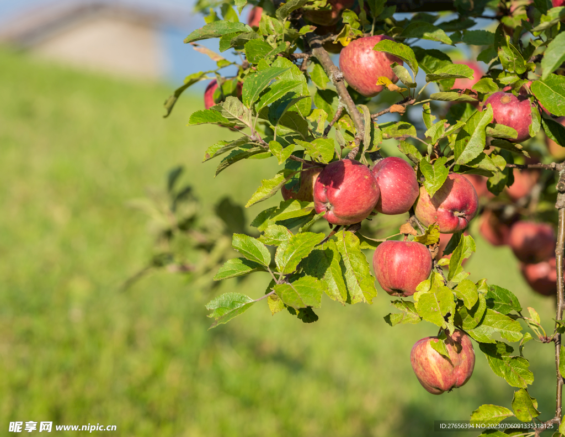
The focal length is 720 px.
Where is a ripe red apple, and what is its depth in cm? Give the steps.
Location: (367, 65)
Edge pixels: (360, 38), (374, 95)
Apparent span = √((374 - 360)² + (95 - 38)²) = 59 px
Real span ≈ 6.7 cm
Depth = focal length × real span / apparent span = 720 × 6.7 / 59 = 81.8 cm
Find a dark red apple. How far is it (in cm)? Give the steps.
Location: (345, 191)
Edge pixels: (330, 222), (360, 162)
Apparent span = √((360 - 330)² + (222 - 162)²) = 67 px
Real span ≈ 6.8 cm
Depth = focal length × real span / apparent span = 720 × 6.8 / 67 = 73.1 cm
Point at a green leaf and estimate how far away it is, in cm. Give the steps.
Location: (355, 268)
Edge pixels: (343, 230), (368, 303)
Apparent span = √((368 - 343)² + (303 - 230)²) = 77 px
Real span ≈ 7.9 cm
Depth = focal length × real span / apparent span = 720 × 7.9 / 77 = 73.9 cm
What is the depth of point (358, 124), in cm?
76.7
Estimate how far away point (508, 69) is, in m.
0.789
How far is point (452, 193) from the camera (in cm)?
75.6
